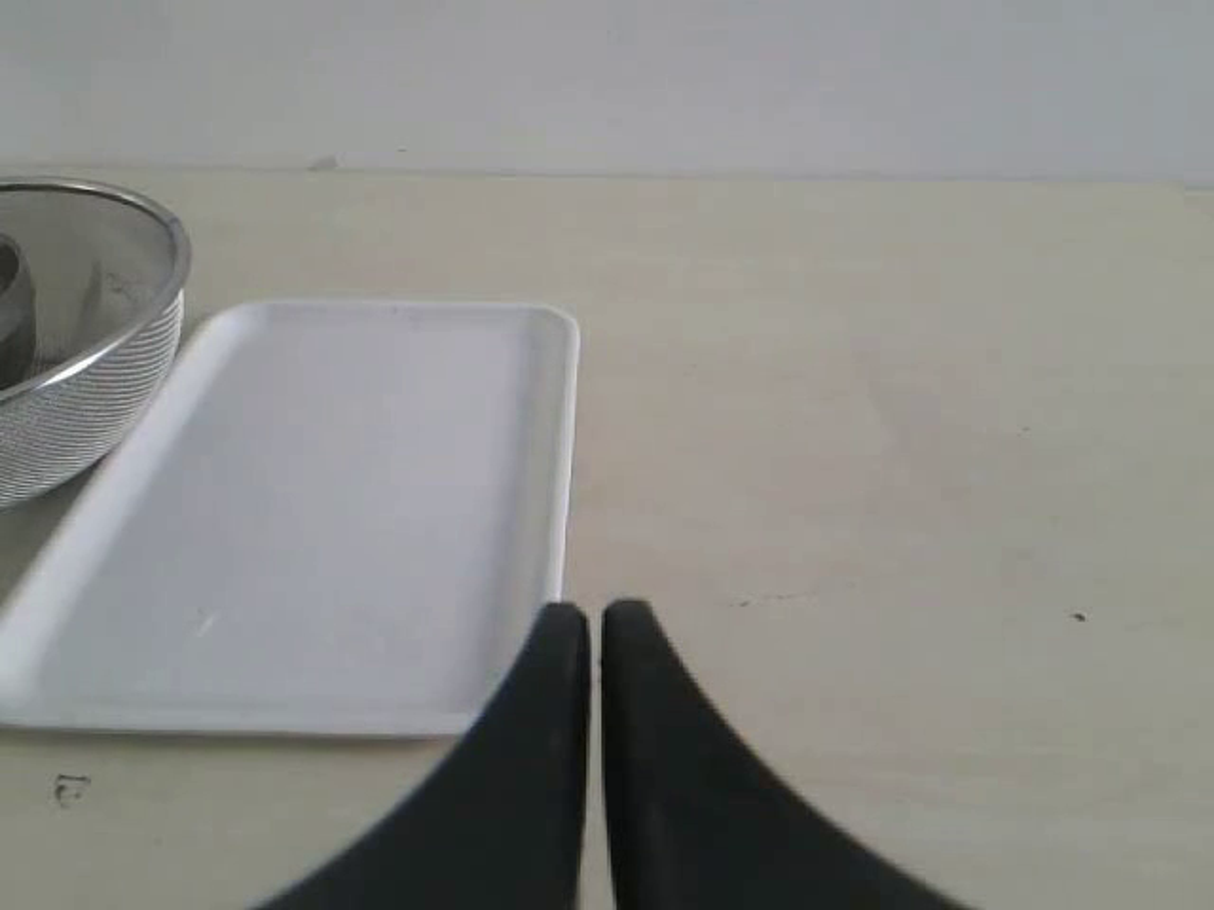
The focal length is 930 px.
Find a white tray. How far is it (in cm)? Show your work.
Location: (317, 548)
Edge pixels: (72, 510), (563, 524)
Size in pixels = sqrt((563 - 72)^2 + (524 - 510)^2) = 491 px
Physical size: about 18.9 cm
Depth = focal length * physical size / size in pixels = 930 * 18.9 / 491 = 35.8 cm
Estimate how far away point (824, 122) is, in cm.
62.3
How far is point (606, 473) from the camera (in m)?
0.397
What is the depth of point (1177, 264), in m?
0.548
